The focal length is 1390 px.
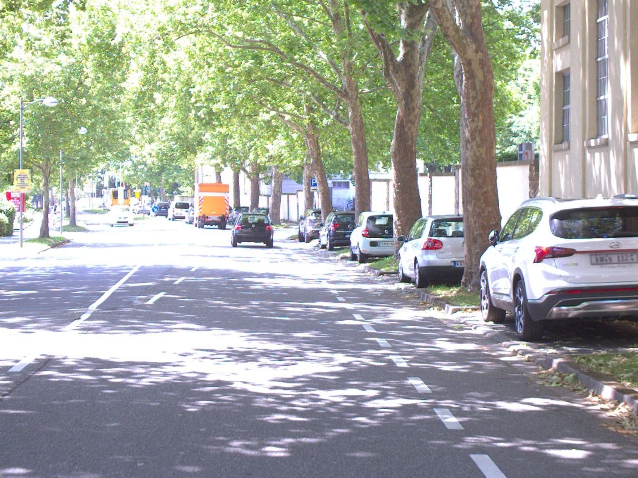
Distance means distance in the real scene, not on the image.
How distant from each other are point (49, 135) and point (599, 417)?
165 ft

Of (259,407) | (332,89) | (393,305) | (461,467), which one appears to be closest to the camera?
(461,467)

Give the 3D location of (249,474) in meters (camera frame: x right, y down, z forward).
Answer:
(-0.40, 1.35, 8.02)

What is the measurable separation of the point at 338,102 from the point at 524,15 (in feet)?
31.8

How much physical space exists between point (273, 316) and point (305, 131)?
43961 mm

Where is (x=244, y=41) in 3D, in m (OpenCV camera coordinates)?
(-2.64, -6.94, 48.98)

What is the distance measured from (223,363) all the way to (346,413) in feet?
11.5

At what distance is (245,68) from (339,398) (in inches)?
1501

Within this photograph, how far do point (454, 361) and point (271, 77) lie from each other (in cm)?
3577

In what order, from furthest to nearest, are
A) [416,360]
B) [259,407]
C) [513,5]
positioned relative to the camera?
[513,5] > [416,360] > [259,407]

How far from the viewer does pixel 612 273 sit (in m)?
15.7

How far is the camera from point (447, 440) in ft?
30.4

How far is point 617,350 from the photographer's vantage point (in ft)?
50.4

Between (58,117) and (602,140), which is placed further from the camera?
(58,117)

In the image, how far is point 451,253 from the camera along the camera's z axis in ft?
87.7

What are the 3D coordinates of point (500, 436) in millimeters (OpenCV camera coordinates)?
(1243, 1343, 9509)

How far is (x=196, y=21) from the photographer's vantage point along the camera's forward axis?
144 ft

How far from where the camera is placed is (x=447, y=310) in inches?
841

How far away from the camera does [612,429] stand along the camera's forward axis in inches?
390

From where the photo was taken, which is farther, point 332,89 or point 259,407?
point 332,89

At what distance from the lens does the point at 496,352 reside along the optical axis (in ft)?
49.9

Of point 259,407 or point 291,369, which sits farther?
point 291,369

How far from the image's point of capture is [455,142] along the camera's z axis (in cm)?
5068
